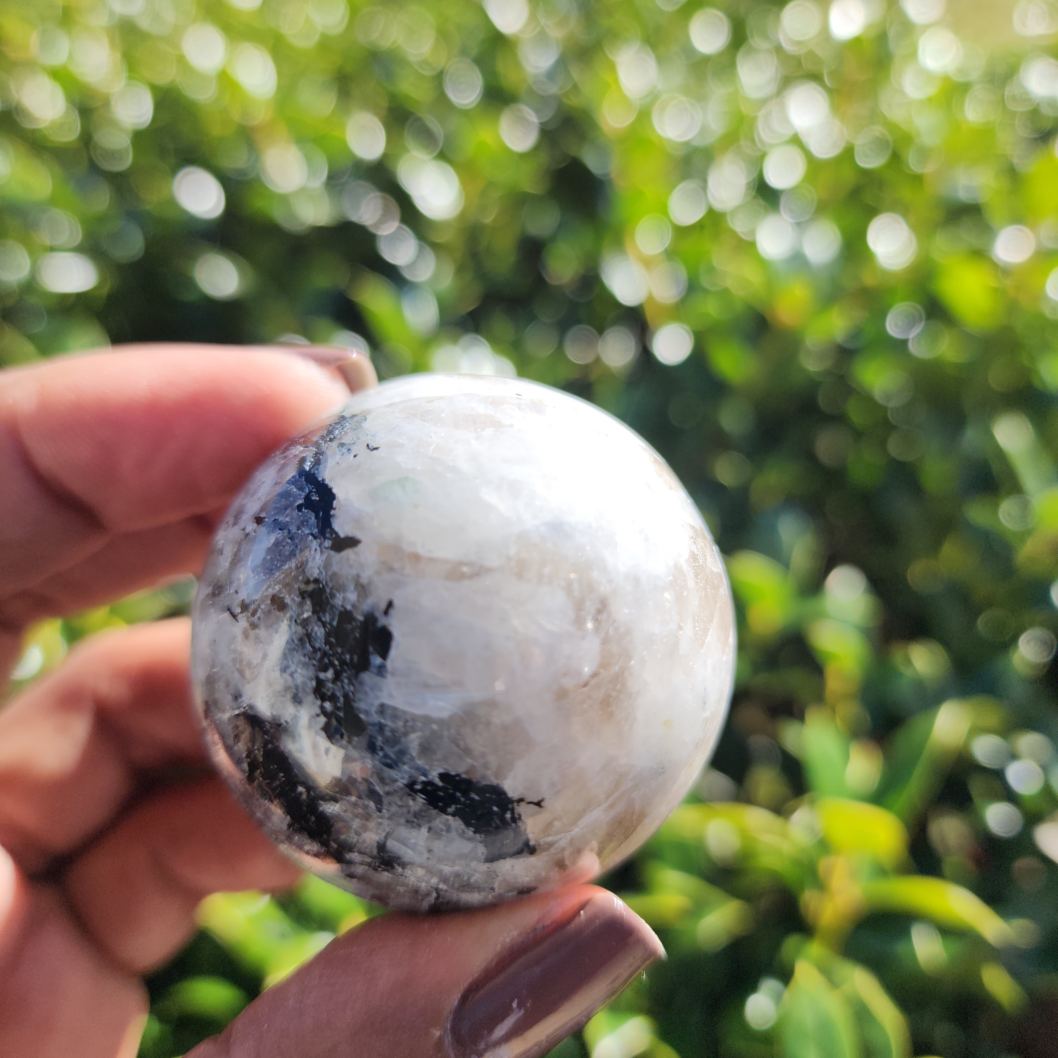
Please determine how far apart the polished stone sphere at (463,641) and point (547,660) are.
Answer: 0.007 m.
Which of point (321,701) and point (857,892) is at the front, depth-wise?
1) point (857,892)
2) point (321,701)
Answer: 2)
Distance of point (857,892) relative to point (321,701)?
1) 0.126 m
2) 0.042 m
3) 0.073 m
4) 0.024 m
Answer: 3)
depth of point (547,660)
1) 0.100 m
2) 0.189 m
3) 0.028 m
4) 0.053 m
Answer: 1)
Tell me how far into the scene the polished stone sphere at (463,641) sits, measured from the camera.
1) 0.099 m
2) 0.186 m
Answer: 1)
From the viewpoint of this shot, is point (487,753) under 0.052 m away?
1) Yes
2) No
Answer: 2)
